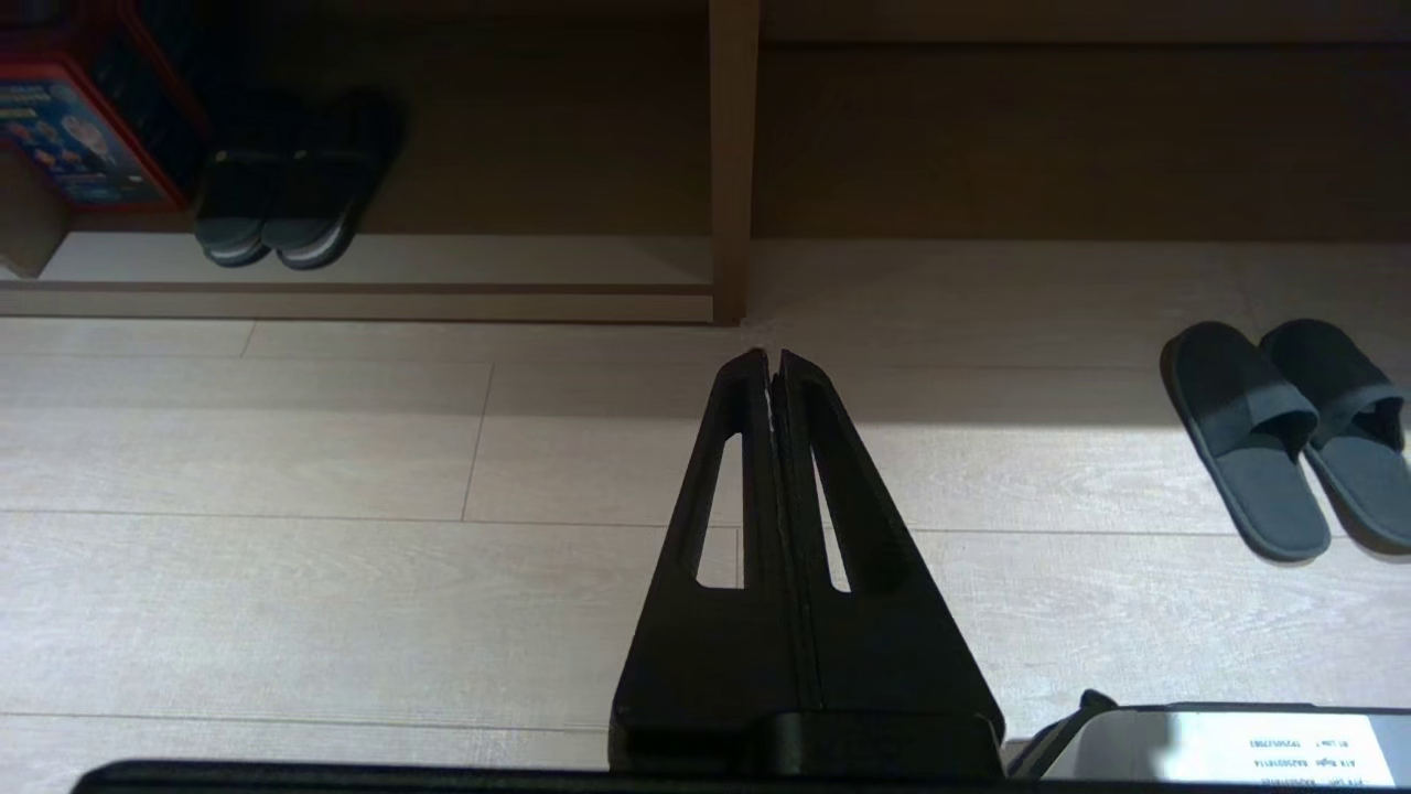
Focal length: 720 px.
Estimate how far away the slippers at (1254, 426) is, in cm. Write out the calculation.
Real span ≈ 26.7 cm
Edges: (1200, 323), (1321, 553)
Apparent span = √((1321 - 1200)² + (553 - 323)²) = 260 px
Depth = focal length · real span / apparent span = 720 · 26.7 / 260 = 73.9 cm
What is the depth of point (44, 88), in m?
0.73
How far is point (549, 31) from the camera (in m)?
1.01
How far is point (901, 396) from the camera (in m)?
0.81
